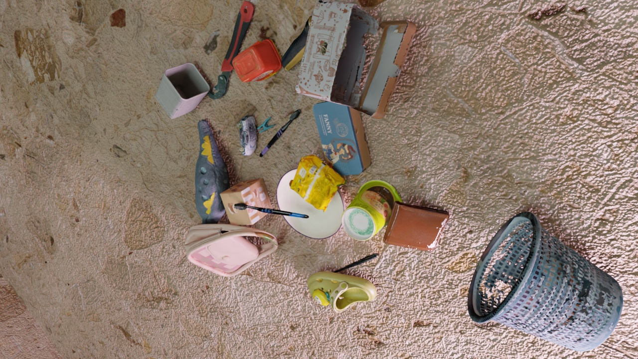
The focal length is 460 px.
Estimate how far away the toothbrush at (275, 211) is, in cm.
112.5
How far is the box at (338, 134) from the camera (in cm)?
100.1
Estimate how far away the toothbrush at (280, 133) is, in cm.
111.8
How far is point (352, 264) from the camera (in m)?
1.147
